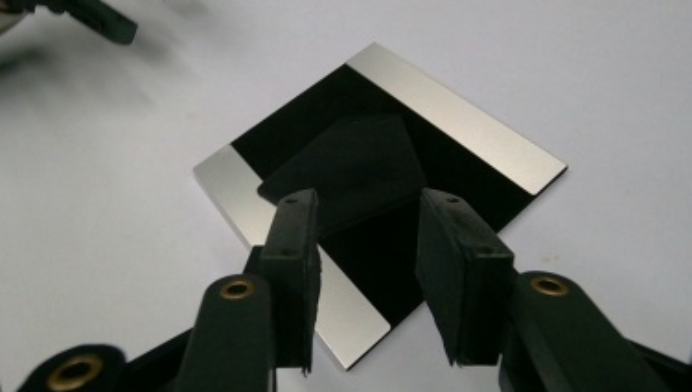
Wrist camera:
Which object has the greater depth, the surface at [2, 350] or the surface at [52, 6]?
the surface at [52, 6]

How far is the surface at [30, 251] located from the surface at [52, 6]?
0.160 meters

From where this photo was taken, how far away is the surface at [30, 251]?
0.242 meters

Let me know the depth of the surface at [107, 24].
0.266 meters

